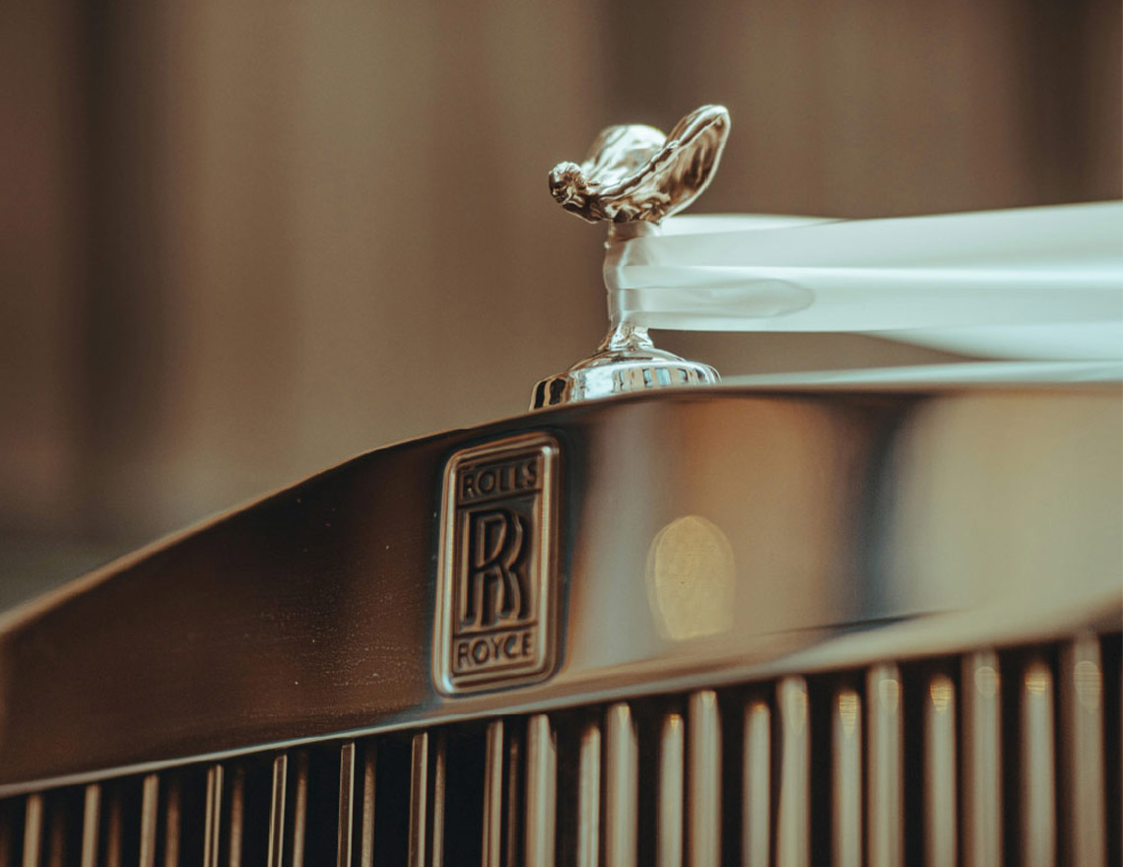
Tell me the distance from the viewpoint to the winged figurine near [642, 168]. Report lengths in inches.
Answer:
The camera is 38.1 in from the winged figurine near [642, 168].
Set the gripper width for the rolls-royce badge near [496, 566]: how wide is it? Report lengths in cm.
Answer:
About 4.7 cm, judging by the image.
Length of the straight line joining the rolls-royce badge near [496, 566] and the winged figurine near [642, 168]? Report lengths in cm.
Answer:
About 20.6 cm.
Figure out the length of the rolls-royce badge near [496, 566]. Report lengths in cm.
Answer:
Roughly 10.1 cm.
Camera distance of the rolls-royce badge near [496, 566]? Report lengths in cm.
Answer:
The rolls-royce badge near [496, 566] sits about 87.3 cm away.
